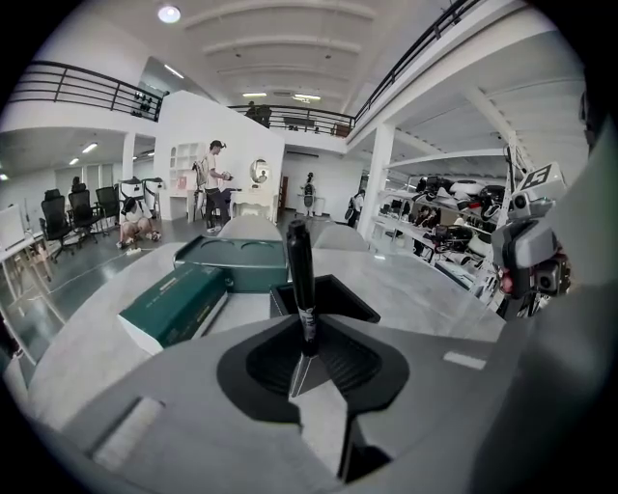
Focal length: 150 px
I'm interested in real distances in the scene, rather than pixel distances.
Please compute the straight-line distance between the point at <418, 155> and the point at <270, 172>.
392 centimeters

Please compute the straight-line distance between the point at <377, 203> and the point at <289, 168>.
386 centimeters

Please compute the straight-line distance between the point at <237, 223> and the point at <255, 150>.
316 centimeters

